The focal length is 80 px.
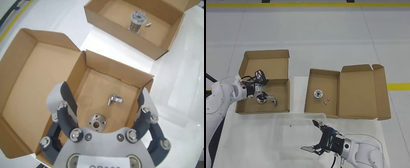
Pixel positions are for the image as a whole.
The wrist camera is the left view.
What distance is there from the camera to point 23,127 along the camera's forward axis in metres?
0.19

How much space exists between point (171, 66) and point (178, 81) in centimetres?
6.3

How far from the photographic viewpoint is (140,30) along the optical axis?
0.29m

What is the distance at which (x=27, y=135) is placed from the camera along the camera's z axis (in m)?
0.18

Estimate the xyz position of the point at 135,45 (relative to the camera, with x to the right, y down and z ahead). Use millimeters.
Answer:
(127, -142, 273)

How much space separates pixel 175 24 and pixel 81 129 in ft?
1.51

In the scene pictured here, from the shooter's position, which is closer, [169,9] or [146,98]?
[146,98]

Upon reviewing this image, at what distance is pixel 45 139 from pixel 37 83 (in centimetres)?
20.8

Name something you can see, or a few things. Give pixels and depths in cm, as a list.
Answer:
- round metal flange (97,123): 24.7 cm
- small bracket (116,99): 24.3 cm

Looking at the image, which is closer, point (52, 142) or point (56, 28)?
point (52, 142)

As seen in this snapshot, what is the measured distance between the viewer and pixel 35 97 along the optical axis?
0.21m

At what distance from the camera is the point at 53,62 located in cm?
22.7

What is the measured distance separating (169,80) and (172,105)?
89 mm

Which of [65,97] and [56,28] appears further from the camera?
[56,28]

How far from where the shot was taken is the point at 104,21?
0.26 meters

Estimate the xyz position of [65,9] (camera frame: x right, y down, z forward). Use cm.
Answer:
(-50.5, -107.0, 100.8)

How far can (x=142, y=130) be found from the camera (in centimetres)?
6.6

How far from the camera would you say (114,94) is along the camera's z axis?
253mm
